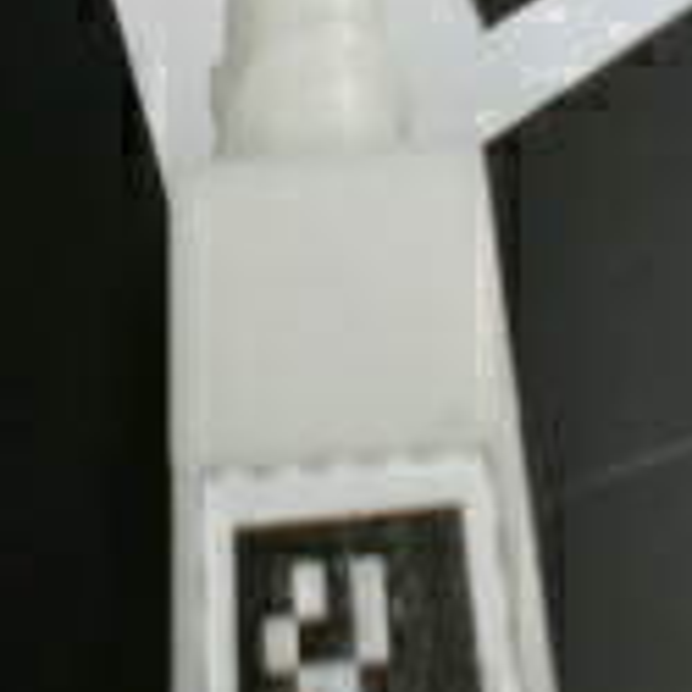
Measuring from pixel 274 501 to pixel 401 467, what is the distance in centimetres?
1.1

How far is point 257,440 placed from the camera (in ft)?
0.244

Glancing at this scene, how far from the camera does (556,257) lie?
12.7 centimetres

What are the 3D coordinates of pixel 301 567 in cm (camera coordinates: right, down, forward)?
(-0.4, 1.0, 7.2)

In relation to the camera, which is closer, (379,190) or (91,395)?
(379,190)

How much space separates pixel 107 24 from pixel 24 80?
0.014 metres

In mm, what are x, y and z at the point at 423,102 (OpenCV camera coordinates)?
(12, -21, 134)

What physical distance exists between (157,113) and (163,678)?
49mm

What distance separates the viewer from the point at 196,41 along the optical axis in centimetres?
13.5

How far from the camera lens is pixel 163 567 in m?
0.110

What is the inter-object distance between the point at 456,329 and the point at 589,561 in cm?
4.4

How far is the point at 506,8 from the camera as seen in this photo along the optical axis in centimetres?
14.1

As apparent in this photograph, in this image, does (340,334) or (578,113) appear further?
(578,113)

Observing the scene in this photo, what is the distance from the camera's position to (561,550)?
4.49 inches

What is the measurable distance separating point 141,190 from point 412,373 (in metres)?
0.063

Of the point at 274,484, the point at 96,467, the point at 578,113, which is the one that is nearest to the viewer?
the point at 274,484

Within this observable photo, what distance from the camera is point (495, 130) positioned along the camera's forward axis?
133 millimetres

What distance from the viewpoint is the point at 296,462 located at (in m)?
0.074

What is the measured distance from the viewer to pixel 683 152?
134 mm

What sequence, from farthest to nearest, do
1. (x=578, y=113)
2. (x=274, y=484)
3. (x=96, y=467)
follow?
(x=578, y=113)
(x=96, y=467)
(x=274, y=484)

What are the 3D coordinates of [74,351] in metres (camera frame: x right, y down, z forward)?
(-0.037, 0.000, 0.118)

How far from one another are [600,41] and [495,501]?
0.257 ft

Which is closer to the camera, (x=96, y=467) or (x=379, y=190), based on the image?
(x=379, y=190)
